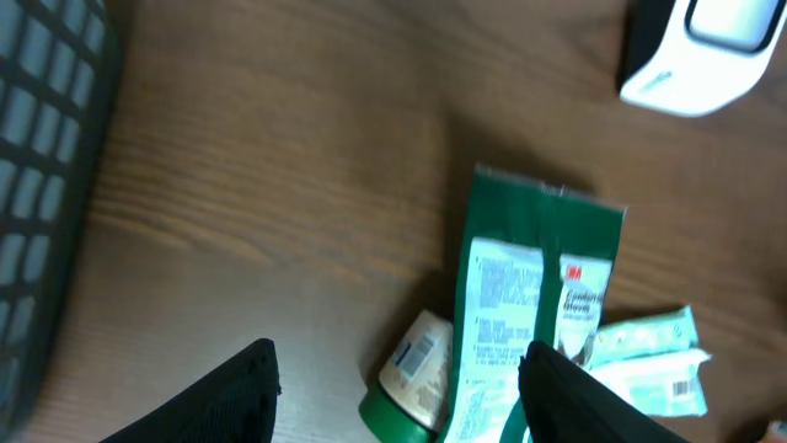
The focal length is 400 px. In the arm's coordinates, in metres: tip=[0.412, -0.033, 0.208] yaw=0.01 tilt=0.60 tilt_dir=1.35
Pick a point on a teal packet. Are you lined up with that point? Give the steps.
Teal packet: at (542, 233)
Where the gripper would land if lowered straight down: (351, 299)
Error right in the image ≈ 0.117 m
Error up in the image ≈ 0.047 m
Image right, in the arm's axes = (cos(yaw), sin(yaw)) = (cos(0.01), sin(0.01)) = (1.000, 0.010)
Image up, in the arm's axes = (-sin(yaw), cos(yaw)) = (-0.010, 1.000)
Move = error right × image right + error up × image up = 0.117 × (1.000, 0.010) + 0.047 × (-0.010, 1.000) = (0.117, 0.048) m
New position = tip + move = (0.412, -0.033) + (0.117, 0.048) = (0.529, 0.015) m
Length of the move = √(0.117² + 0.048²) = 0.126 m
Lined up (within 0.02 m)? 0.126 ≥ 0.02, so no
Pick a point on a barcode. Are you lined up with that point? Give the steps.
Barcode: at (413, 357)
Where the gripper would land if lowered straight down: (351, 299)
Error right in the image ≈ 0.039 m
Error up in the image ≈ -0.032 m
Image right, in the arm's axes = (cos(yaw), sin(yaw)) = (cos(0.01), sin(0.01)) = (1.000, 0.010)
Image up, in the arm's axes = (-sin(yaw), cos(yaw)) = (-0.010, 1.000)
Move = error right × image right + error up × image up = 0.039 × (1.000, 0.010) + (-0.032) × (-0.010, 1.000) = (0.039, -0.032) m
New position = tip + move = (0.412, -0.033) + (0.039, -0.032) = (0.451, -0.065) m
Length of the move = √(0.039² + (-0.032)²) = 0.050 m
Lined up (within 0.02 m)? 0.050 ≥ 0.02, so no
